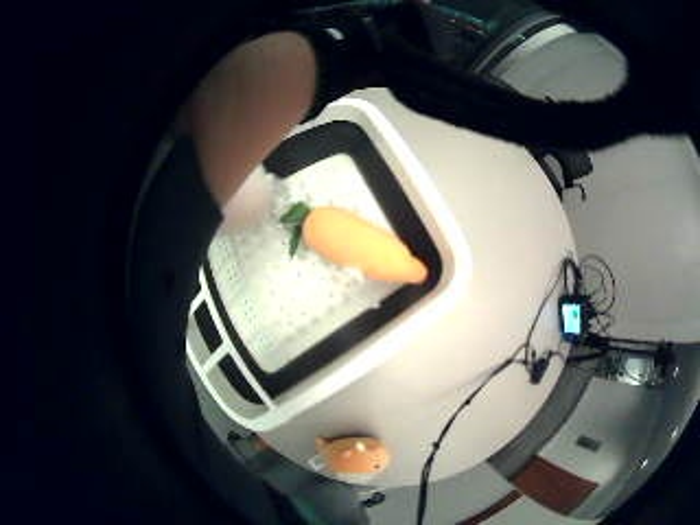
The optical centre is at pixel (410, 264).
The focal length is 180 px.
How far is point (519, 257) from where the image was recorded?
382 millimetres

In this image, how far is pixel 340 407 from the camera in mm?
231

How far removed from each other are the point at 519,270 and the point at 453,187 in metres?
0.25

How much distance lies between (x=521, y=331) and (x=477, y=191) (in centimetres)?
35.0

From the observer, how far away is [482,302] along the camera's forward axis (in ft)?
1.10

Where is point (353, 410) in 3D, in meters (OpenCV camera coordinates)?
(-0.101, 0.258, 0.237)

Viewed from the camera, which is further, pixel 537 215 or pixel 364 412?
pixel 537 215

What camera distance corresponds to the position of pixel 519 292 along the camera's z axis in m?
0.37

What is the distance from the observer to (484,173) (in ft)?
1.26

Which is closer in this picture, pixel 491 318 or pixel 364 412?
pixel 364 412

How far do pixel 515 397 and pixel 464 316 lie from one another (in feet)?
1.07

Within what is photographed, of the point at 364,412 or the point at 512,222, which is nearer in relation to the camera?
the point at 364,412

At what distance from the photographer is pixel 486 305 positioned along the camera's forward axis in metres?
0.34

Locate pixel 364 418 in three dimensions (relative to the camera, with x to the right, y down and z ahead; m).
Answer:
(-0.085, 0.284, 0.240)

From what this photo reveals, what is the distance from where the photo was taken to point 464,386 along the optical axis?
1.003 ft

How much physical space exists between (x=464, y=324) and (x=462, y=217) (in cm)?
21.1

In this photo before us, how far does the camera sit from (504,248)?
369 millimetres

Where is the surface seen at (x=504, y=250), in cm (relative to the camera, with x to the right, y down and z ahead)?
(21.1, -3.2, 36.8)

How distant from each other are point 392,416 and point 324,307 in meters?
0.24

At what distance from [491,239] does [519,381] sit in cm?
38.6

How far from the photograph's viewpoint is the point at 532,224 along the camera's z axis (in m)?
0.41
